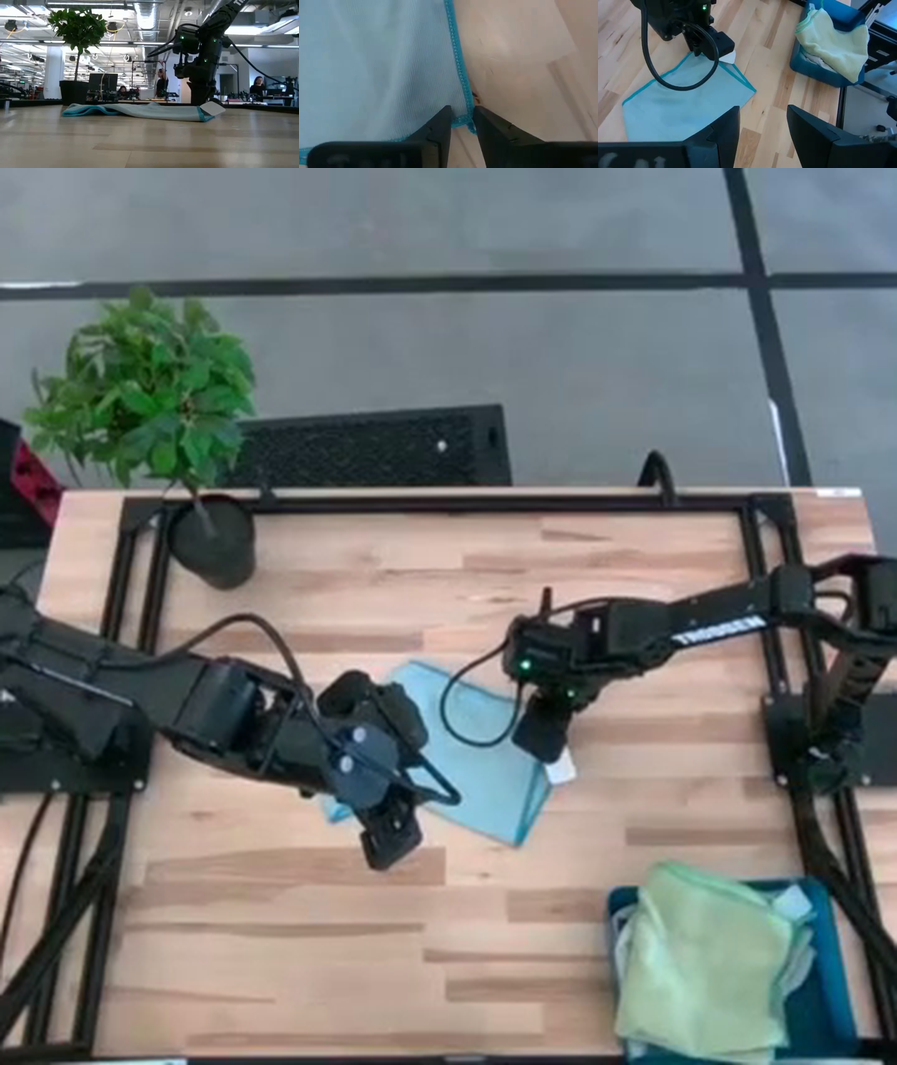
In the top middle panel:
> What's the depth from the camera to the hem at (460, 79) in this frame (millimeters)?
101 millimeters
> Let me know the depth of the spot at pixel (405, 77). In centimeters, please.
10.5 centimeters
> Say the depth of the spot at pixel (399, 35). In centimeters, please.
10.4 centimeters
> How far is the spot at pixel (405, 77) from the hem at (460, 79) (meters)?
0.038 meters
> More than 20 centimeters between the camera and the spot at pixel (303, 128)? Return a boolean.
false
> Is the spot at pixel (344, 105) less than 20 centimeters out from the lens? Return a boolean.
true
